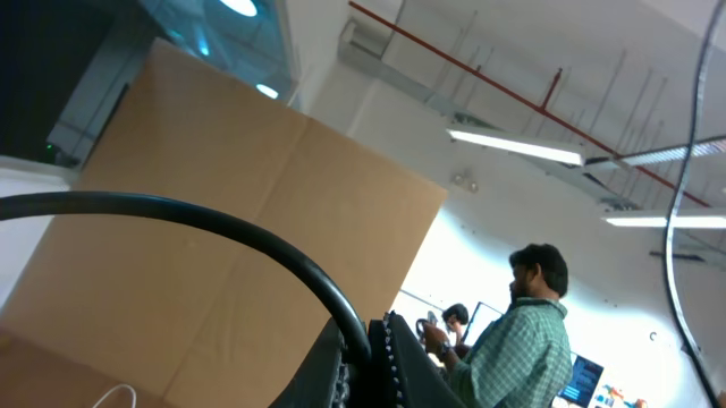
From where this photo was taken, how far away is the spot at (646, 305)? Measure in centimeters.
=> ~392.8 cm
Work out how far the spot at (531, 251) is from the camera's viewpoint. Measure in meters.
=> ~1.345 m
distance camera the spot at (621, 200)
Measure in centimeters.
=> ~377.2 cm
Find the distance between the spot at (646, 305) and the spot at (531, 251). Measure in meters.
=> ~3.651 m
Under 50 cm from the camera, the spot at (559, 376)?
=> No
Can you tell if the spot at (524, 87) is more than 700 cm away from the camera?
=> No
